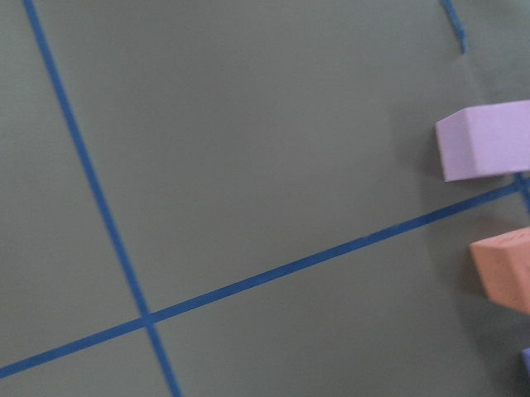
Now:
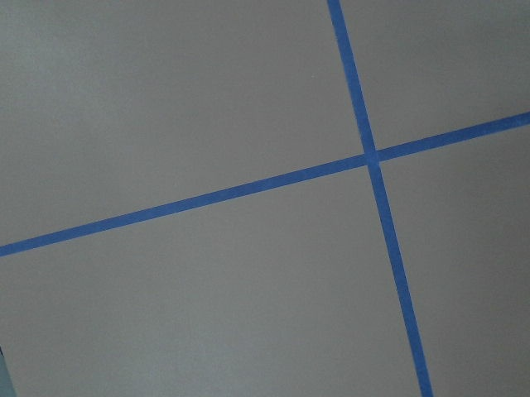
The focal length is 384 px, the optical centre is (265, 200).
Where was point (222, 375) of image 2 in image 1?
out of view
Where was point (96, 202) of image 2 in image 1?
out of view
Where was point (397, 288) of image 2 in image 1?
out of view
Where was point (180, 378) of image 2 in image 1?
out of view
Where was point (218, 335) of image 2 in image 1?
out of view
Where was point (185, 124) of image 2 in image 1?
out of view
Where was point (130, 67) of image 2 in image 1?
out of view
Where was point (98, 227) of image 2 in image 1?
out of view
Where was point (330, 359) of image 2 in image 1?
out of view
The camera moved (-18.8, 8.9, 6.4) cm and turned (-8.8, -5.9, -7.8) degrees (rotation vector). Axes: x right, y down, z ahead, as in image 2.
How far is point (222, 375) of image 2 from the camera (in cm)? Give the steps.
In image 1: out of view, so can't triangulate
Depth ≈ 38.1 cm
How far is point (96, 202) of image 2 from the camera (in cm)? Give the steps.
In image 1: out of view, so can't triangulate
Depth ≈ 37.5 cm
